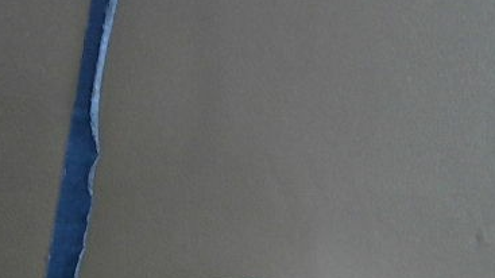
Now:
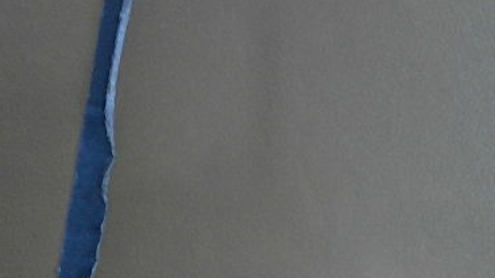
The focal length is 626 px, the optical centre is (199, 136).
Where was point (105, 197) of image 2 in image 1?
[91, 191]
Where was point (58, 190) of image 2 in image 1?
[48, 185]
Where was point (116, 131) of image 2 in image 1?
[101, 131]
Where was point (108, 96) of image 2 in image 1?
[93, 99]
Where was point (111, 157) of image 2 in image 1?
[96, 154]
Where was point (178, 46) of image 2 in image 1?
[156, 54]
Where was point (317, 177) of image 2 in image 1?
[282, 171]
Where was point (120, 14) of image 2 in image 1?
[103, 25]
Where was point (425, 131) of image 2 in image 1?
[377, 129]
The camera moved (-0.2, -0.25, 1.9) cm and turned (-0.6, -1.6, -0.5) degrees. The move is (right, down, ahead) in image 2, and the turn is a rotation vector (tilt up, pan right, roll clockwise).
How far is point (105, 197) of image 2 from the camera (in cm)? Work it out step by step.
In image 1: (91, 191)
Lens distortion: small
Without the rotation = (91, 191) rotated by (0.6, 1.6, 0.5) degrees = (109, 183)
Parallax in y = 183 - 197 = -14 px
Pixels from centre = 183 - 136 = 47 px
Depth = (focal length × move down - pixels from centre × move ahead) / parallax = (626 × (-0.25) - 47 × 1.9) / (-14) = (-156.5 - 89.3) / (-14) = -245.8 / (-14) = 17.6 cm
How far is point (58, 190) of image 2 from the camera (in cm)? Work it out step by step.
In image 1: (48, 185)
Lens distortion: small
Without the rotation = (48, 185) rotated by (0.6, 1.6, 0.5) degrees = (66, 177)
Parallax in y = 177 - 190 = -13 px
Pixels from centre = 177 - 136 = 41 px
Depth = (focal length × move down - pixels from centre × move ahead) / parallax = (626 × (-0.25) - 41 × 1.9) / (-13) = (-156.5 - 77.9) / (-13) = -234.4 / (-13) = 18.0 cm
